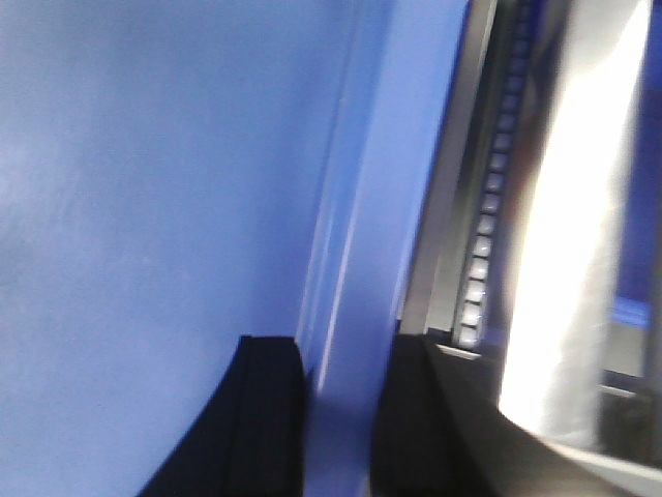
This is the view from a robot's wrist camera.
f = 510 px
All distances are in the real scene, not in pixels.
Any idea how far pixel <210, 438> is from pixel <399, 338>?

about 4.4cm

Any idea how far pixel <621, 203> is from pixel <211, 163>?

about 17.7cm

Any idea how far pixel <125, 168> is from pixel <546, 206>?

about 18.0cm

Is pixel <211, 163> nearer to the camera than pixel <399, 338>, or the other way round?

pixel <399, 338>

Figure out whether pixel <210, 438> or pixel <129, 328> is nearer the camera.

pixel <210, 438>

